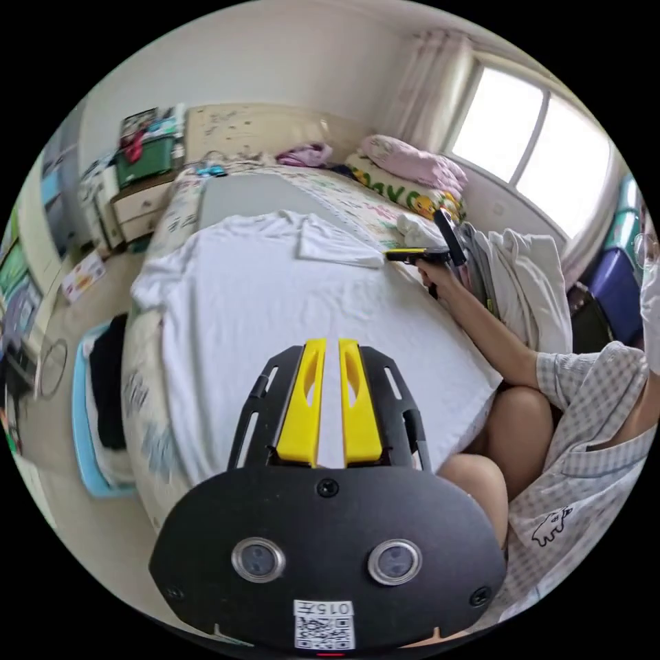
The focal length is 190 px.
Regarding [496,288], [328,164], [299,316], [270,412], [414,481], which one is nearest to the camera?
[414,481]

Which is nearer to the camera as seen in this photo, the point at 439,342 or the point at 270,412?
the point at 270,412

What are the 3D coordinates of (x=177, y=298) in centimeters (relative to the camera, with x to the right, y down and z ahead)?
(-28.7, -7.1, 28.4)

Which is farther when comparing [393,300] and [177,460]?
[393,300]

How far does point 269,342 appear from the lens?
0.256 m

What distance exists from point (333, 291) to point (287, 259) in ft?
0.450

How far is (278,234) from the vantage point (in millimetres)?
448

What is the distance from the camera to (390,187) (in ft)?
3.595

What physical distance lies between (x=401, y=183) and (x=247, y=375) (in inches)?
59.30

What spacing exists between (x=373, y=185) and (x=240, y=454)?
5.491 ft

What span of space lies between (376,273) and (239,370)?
0.357m

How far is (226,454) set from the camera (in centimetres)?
16.5

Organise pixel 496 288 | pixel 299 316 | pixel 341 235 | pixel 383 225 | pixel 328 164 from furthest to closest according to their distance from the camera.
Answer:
1. pixel 328 164
2. pixel 383 225
3. pixel 341 235
4. pixel 496 288
5. pixel 299 316

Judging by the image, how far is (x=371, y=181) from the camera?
118.7 cm

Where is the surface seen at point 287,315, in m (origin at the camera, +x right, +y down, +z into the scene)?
(-0.068, -0.031, 0.291)

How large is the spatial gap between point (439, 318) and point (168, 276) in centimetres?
60.4

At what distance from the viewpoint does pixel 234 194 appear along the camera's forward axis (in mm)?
617

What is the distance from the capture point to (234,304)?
11.43 inches

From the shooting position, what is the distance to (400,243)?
62.2cm

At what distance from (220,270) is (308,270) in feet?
0.592

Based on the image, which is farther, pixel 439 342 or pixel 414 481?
pixel 439 342

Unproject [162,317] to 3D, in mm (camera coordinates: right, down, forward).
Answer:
(-293, -33, 255)

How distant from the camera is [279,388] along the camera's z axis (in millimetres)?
85
